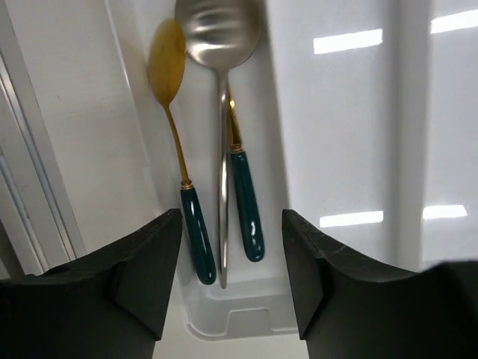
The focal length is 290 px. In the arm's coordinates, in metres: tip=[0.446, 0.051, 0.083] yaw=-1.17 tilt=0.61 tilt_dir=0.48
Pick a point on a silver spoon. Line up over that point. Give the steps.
Silver spoon: pixel (221, 29)
Spot straight below the gripper: (236, 186)
Offset right in the image ≈ -0.007 m
Offset up in the image ≈ 0.096 m
Image right, in the arm's axes = (cos(yaw), sin(yaw)) = (cos(-1.17), sin(-1.17)) = (0.390, -0.921)
Image up, in the arm's axes = (-sin(yaw), cos(yaw)) = (0.921, 0.390)
Move = offset right * image right + offset up * image up = -0.007 * (0.390, -0.921) + 0.096 * (0.921, 0.390) = (0.086, 0.044) m
New position = tip + move = (0.446, 0.051) + (0.086, 0.044) = (0.532, 0.095) m
Length of the move = sqrt(0.086^2 + 0.044^2) = 0.097 m
Lined up already (within 0.02 m)? 0.097 >= 0.02, so no
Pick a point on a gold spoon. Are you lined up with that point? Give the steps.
Gold spoon: pixel (166, 60)
Spot straight below the gripper: (236, 186)
Offset right in the image ≈ -0.039 m
Offset up in the image ≈ 0.080 m
Image right, in the arm's axes = (cos(yaw), sin(yaw)) = (cos(-1.17), sin(-1.17)) = (0.390, -0.921)
Image up, in the arm's axes = (-sin(yaw), cos(yaw)) = (0.921, 0.390)
Move = offset right * image right + offset up * image up = -0.039 * (0.390, -0.921) + 0.080 * (0.921, 0.390) = (0.058, 0.067) m
New position = tip + move = (0.446, 0.051) + (0.058, 0.067) = (0.504, 0.118) m
Length of the move = sqrt(0.058^2 + 0.067^2) = 0.089 m
Lined up (within 0.02 m)? 0.089 >= 0.02, so no
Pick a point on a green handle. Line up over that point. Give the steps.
Green handle: pixel (203, 259)
Spot straight below the gripper: (236, 186)
Offset right in the image ≈ -0.026 m
Offset up in the image ≈ -0.059 m
Image right, in the arm's axes = (cos(yaw), sin(yaw)) = (cos(-1.17), sin(-1.17)) = (0.390, -0.921)
Image up, in the arm's axes = (-sin(yaw), cos(yaw)) = (0.921, 0.390)
Move = offset right * image right + offset up * image up = -0.026 * (0.390, -0.921) + (-0.059) * (0.921, 0.390) = (-0.064, 0.001) m
New position = tip + move = (0.446, 0.051) + (-0.064, 0.001) = (0.382, 0.052) m
Length of the move = sqrt((-0.064)^2 + 0.001^2) = 0.064 m
Lined up already (within 0.02 m)? 0.064 >= 0.02, so no
